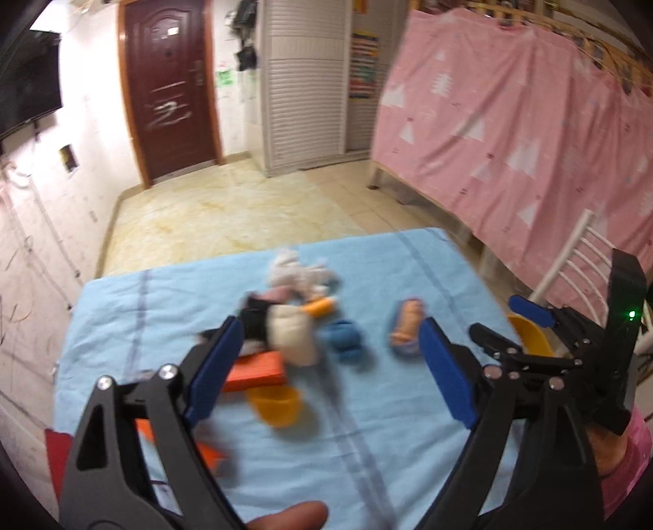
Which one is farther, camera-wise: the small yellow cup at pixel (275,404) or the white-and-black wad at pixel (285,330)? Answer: The white-and-black wad, by depth.
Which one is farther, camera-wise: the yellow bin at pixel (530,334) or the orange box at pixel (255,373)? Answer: The yellow bin, by depth.
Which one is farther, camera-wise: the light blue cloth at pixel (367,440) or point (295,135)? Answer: Point (295,135), by depth.
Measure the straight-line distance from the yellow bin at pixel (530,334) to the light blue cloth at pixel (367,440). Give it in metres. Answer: Roughly 0.423 metres.
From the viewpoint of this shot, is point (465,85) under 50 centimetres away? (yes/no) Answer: no
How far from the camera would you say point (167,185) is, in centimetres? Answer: Depth: 200.1 centimetres.
